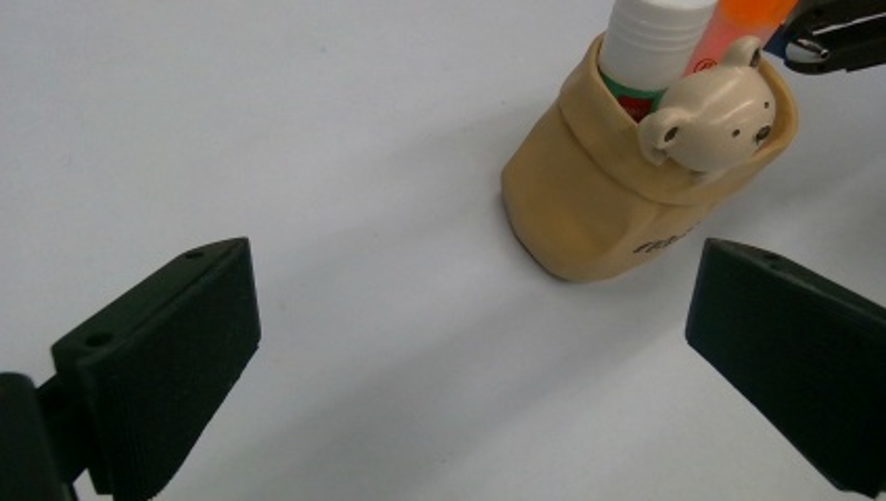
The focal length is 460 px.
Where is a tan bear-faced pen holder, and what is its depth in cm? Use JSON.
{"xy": [600, 205], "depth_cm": 15.5}
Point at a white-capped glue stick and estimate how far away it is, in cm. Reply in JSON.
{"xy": [657, 26], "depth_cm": 12.0}
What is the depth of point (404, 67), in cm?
23.6
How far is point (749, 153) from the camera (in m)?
0.116
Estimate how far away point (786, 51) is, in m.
0.180
